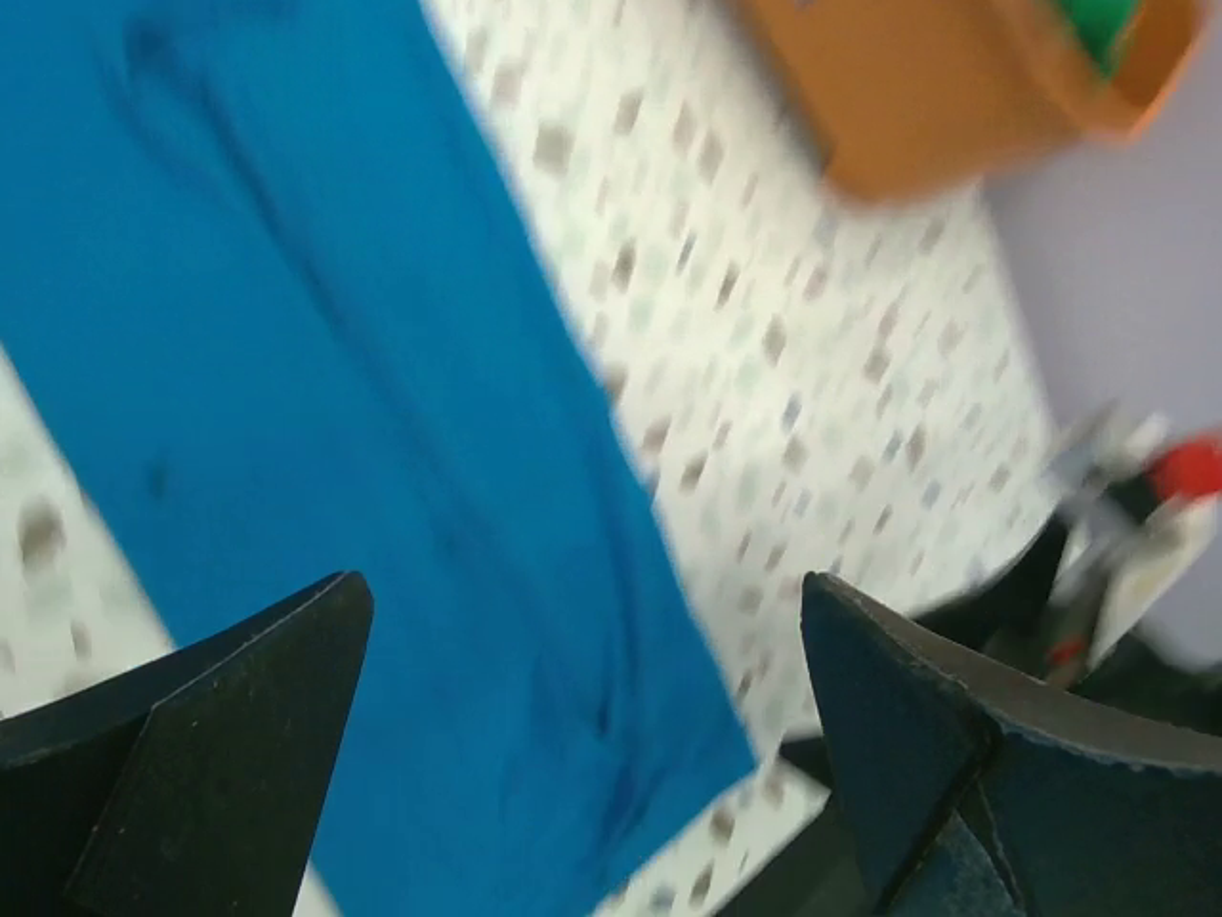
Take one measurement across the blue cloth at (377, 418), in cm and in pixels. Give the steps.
Physical size ~ 22.8 cm
Opposite edges: (119, 539), (567, 330)
Size in pixels = sqrt((567 - 119)**2 + (539 - 330)**2) = 494 px
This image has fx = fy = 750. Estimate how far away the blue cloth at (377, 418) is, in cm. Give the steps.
Depth = focal length * physical size / size in pixels = 750 * 22.8 / 494 = 34.6 cm
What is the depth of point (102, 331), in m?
0.28
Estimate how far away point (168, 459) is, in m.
0.29
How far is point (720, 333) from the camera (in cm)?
47.3
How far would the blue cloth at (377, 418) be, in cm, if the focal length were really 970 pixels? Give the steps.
Depth = focal length * physical size / size in pixels = 970 * 22.8 / 494 = 44.8 cm
